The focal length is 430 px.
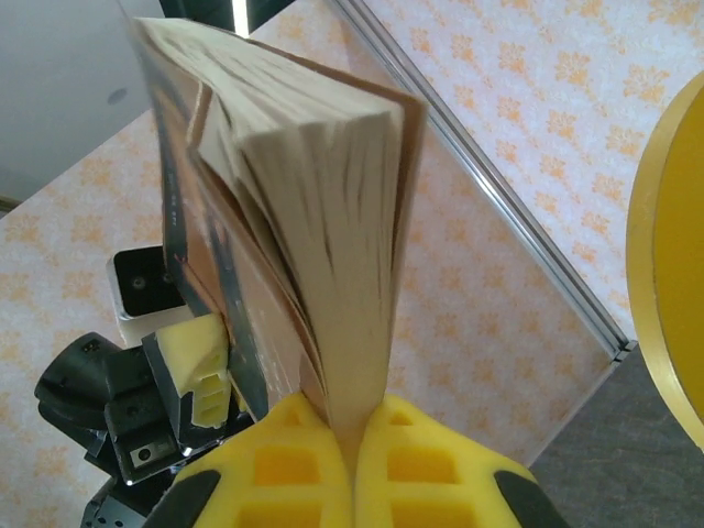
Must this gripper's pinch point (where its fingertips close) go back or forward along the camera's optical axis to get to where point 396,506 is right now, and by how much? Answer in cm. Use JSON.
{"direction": "back", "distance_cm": 3.7}

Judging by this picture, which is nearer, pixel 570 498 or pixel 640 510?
pixel 640 510

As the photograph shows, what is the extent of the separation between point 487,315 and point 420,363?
168 mm

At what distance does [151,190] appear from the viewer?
723 mm

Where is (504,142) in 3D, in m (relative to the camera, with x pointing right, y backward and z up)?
(0.263, -0.762, 0.210)

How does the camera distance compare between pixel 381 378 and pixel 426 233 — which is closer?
pixel 381 378

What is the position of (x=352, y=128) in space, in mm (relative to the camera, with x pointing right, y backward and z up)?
(-1, -66, 20)

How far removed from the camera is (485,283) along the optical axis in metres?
0.859

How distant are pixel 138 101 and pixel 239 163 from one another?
3.218 metres

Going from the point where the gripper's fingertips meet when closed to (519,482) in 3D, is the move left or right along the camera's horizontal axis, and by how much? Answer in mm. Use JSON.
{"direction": "right", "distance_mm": 23}

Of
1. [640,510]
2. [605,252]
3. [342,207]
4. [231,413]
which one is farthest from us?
[605,252]

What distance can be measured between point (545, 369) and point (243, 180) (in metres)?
0.947

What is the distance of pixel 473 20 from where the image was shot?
0.626 m

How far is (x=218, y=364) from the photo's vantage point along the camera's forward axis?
0.197m

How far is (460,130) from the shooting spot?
821 millimetres

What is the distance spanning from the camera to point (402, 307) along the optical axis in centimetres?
81.8

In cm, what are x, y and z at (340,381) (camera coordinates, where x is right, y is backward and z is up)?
(-0.3, -7.9, -2.2)

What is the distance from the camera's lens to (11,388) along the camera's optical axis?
2.199 ft

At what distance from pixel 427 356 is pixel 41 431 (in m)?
0.661

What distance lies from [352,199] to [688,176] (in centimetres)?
16.1

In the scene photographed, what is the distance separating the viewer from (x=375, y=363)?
0.269 feet

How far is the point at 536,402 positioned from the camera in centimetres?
87.9

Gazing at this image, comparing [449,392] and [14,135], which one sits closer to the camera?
[449,392]

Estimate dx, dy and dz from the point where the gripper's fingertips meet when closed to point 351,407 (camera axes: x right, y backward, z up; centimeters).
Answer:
(-0.1, 1.2, 0.7)

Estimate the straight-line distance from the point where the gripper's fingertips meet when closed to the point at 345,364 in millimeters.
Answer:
22

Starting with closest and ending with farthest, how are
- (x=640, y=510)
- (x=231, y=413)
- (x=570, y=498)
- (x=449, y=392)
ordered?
1. (x=231, y=413)
2. (x=640, y=510)
3. (x=570, y=498)
4. (x=449, y=392)

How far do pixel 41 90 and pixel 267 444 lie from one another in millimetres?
2699
